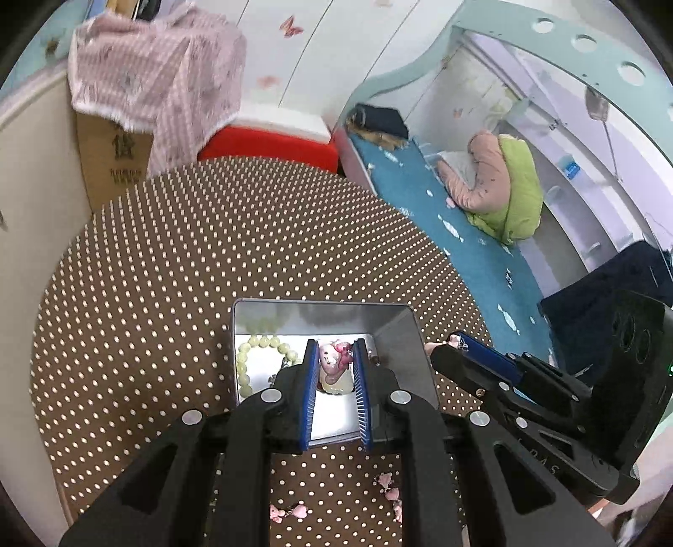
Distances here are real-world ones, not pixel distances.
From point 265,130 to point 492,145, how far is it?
1.263 metres

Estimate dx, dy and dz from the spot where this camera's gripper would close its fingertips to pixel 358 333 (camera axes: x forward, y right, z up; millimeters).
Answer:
(121, 21, -16)

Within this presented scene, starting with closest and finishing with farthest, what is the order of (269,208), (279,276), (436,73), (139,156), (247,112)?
1. (279,276)
2. (269,208)
3. (139,156)
4. (247,112)
5. (436,73)

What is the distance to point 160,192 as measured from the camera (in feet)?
0.814

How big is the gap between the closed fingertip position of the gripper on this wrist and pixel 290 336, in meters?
0.103

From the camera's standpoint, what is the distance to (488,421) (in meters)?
0.062

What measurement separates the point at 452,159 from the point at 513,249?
720 mm

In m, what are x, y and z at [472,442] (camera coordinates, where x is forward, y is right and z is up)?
(0.056, 0.038, -0.045)

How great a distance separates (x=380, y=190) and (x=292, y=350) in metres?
0.972

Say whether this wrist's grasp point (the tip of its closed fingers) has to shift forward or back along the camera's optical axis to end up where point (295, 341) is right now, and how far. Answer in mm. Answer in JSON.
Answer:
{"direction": "forward", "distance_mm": 93}

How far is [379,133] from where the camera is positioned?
126.5 cm

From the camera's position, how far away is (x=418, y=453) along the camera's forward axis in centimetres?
5.4

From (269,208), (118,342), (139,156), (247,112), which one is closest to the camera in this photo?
(118,342)

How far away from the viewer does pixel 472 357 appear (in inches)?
5.89

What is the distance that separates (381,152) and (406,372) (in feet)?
4.343

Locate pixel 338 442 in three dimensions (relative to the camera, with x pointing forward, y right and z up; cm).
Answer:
(13.3, 0.1, -9.4)

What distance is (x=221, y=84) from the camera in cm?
75.0

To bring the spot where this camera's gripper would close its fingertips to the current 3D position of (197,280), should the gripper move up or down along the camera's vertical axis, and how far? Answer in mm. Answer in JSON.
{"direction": "up", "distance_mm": 37}

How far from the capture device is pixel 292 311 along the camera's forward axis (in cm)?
18.2

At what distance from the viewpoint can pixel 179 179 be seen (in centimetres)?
27.2

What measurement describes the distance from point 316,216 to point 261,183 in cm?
8.9

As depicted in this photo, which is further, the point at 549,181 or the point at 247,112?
the point at 549,181

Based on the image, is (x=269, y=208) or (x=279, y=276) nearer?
(x=279, y=276)

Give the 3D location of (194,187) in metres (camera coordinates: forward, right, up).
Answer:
(0.275, -0.179, 0.119)

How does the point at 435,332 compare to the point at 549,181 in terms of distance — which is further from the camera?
the point at 549,181

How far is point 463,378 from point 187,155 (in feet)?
3.003

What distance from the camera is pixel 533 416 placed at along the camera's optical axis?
0.089 metres
